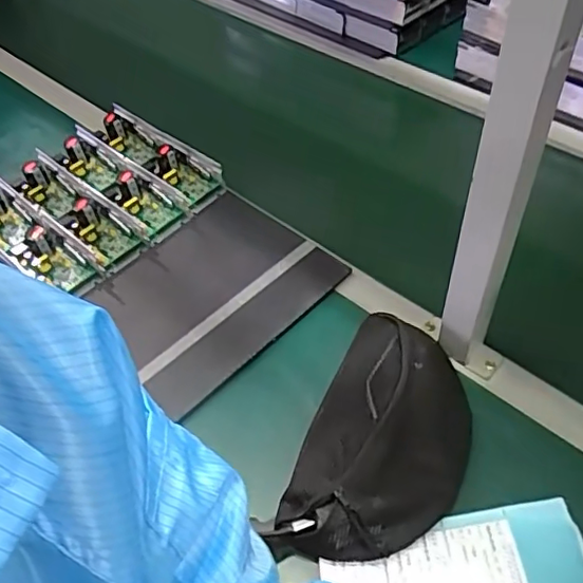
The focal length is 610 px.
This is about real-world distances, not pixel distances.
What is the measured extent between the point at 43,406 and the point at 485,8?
1049mm

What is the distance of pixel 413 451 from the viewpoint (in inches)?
22.64

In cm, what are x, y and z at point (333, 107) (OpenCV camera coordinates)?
(8.8, -39.0, 128.7)

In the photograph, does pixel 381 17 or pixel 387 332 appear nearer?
pixel 387 332

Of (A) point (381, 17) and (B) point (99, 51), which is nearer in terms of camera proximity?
(A) point (381, 17)

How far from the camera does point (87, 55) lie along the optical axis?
5.506 ft

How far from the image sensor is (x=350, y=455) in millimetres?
566

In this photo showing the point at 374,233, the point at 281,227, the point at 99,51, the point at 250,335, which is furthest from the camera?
the point at 99,51

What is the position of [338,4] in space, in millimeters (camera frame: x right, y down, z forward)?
(90, -552, 1169)

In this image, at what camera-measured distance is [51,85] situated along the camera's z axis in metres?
1.16

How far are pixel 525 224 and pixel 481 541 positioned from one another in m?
0.64

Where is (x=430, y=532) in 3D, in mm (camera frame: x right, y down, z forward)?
(134, 232, 585)

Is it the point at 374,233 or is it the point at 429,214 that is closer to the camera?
the point at 429,214

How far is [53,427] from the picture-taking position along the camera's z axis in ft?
0.77

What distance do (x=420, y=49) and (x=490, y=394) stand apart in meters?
0.74

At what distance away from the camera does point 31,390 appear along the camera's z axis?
0.23 metres

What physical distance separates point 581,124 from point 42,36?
1.48m

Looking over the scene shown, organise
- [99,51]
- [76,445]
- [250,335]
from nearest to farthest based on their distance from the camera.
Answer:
[76,445] < [250,335] < [99,51]

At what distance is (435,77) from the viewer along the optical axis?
111.5 centimetres

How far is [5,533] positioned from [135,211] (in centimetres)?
72.0

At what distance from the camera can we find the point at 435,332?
736mm

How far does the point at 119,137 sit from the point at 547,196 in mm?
711

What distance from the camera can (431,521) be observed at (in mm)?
579
